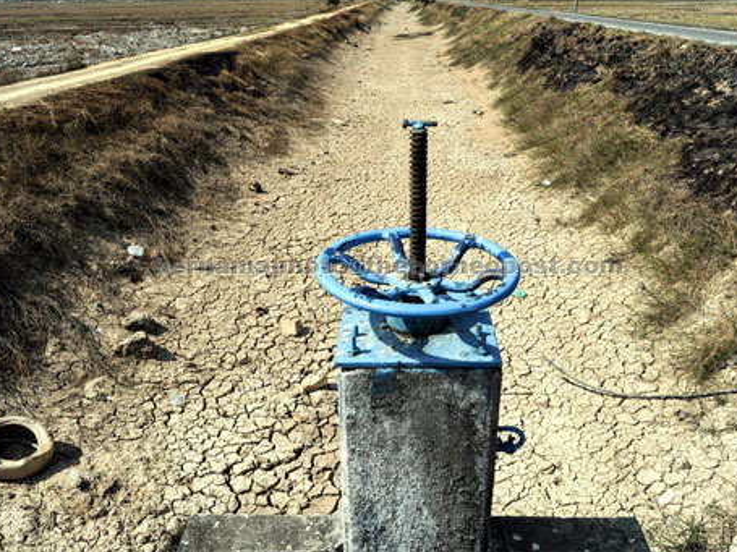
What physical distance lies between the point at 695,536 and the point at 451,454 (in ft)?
7.69

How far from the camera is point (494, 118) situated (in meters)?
13.0

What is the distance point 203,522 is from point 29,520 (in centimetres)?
155

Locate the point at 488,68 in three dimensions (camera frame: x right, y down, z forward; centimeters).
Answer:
(399, -690, 1824)

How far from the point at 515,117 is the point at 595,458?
9.62 m

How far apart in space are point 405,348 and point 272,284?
15.6 ft

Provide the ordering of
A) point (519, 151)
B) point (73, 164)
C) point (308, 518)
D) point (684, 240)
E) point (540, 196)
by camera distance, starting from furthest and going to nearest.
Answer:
1. point (519, 151)
2. point (540, 196)
3. point (73, 164)
4. point (684, 240)
5. point (308, 518)

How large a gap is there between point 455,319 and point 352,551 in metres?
0.99

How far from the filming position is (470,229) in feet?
25.9

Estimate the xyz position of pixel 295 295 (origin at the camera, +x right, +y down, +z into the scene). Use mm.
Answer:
(-822, 218, 6347)

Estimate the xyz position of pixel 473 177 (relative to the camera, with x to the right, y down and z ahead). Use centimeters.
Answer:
(186, -174, 970)

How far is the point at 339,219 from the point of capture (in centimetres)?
833

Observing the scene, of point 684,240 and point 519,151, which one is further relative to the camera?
point 519,151

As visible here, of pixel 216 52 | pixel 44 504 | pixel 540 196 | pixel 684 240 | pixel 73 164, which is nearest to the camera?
pixel 44 504

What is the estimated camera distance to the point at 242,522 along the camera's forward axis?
282 centimetres

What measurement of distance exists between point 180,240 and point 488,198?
15.4 feet

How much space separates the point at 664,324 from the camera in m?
5.11

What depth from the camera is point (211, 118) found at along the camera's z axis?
10.8 m

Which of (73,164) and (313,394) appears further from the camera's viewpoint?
(73,164)

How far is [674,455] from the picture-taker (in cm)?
398

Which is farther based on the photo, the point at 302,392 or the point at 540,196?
the point at 540,196

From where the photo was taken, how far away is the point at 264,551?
2.62m

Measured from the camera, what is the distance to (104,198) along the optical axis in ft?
22.6
